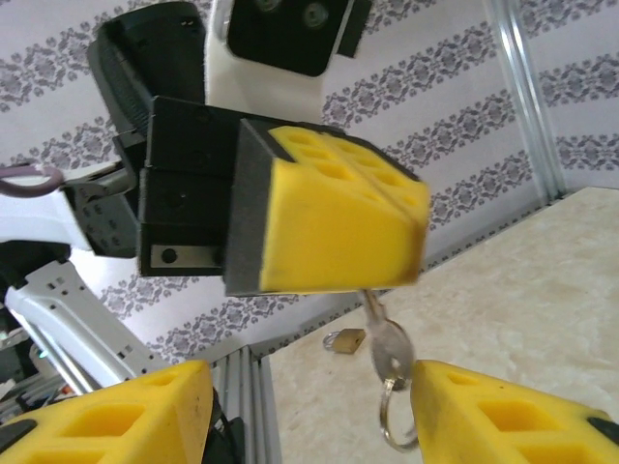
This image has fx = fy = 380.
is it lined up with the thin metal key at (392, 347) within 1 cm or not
No
